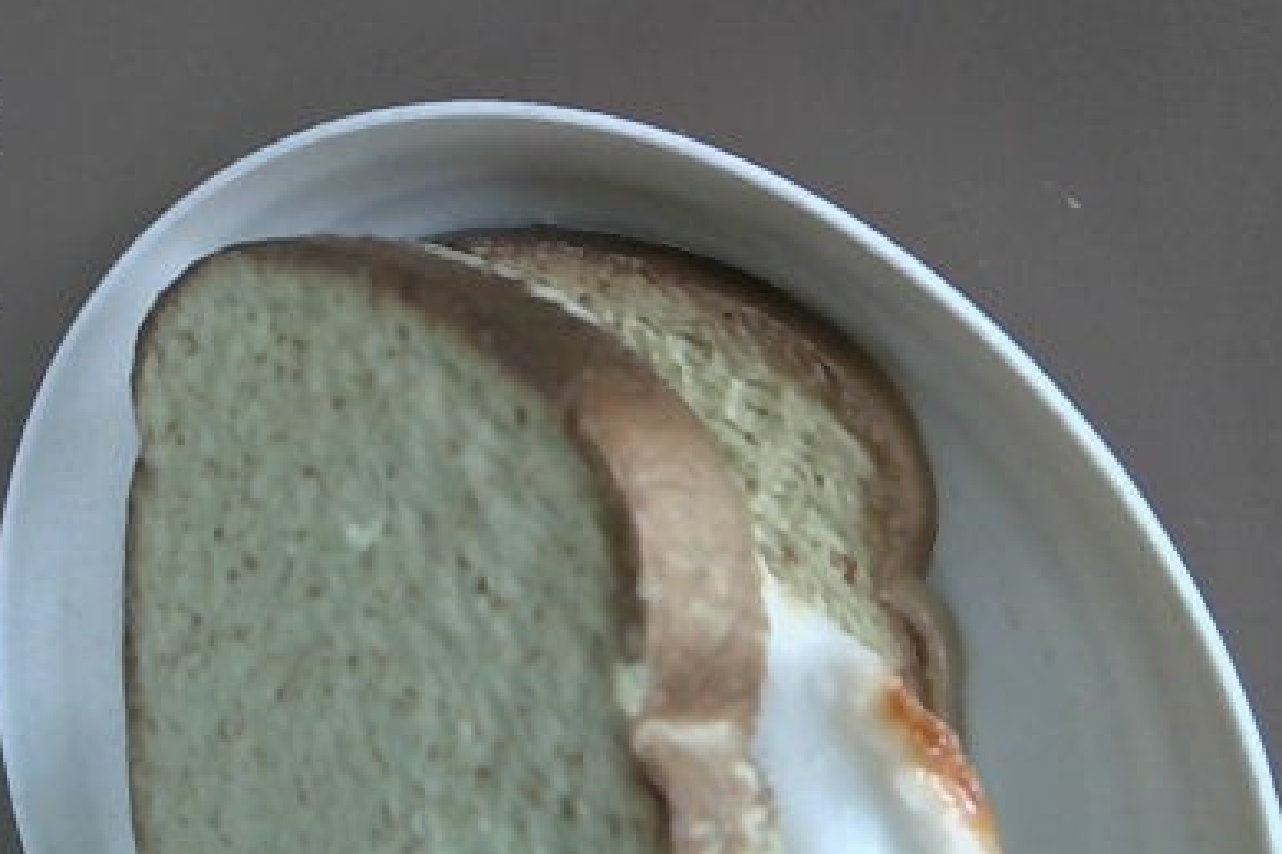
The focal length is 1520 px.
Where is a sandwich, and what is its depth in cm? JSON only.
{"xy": [538, 628], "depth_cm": 12.5}
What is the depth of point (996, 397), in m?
0.19
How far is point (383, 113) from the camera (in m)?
0.21
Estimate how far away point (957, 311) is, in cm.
17.9
